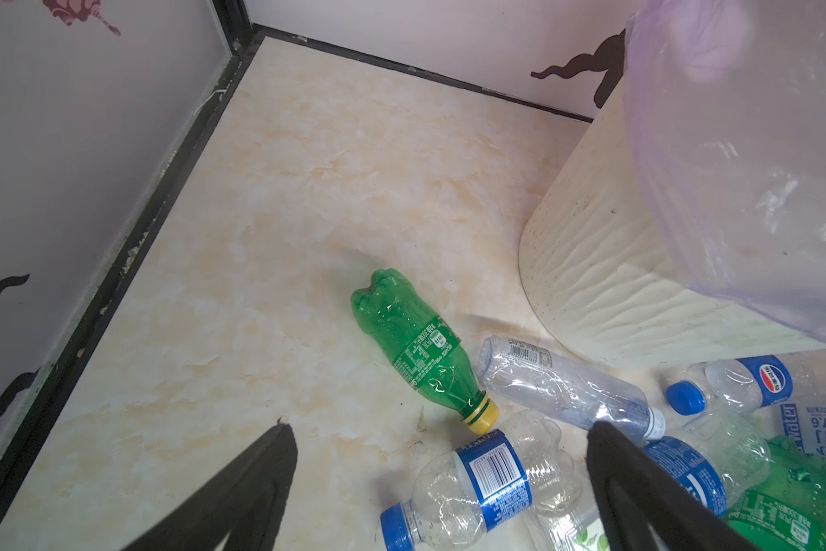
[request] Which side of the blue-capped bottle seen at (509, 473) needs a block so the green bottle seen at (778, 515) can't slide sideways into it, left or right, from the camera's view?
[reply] right
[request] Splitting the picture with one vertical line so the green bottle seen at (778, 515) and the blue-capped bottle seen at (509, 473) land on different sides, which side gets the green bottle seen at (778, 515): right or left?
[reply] right
